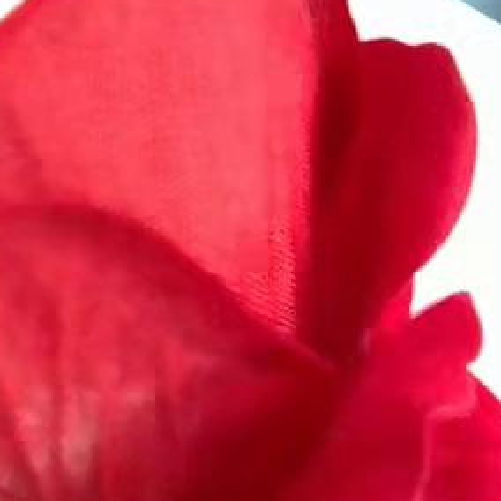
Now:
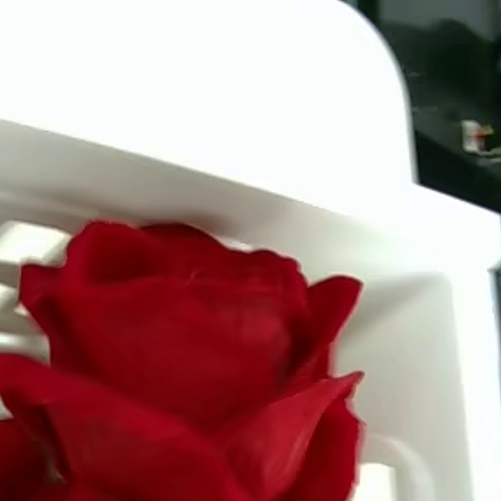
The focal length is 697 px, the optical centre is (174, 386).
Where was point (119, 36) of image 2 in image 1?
out of view
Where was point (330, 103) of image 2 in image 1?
out of view
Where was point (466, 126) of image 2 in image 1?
out of view
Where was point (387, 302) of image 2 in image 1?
out of view
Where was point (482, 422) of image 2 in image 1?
out of view
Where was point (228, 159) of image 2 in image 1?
out of view
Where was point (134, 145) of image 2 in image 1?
out of view
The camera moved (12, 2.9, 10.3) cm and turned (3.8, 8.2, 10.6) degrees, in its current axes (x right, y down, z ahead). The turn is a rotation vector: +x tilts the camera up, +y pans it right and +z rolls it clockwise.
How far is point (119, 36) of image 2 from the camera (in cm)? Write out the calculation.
Same point in image 1: out of view, so can't triangulate
Depth ≈ 28.6 cm
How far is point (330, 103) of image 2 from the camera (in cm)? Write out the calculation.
Same point in image 1: out of view, so can't triangulate
Depth ≈ 35.8 cm
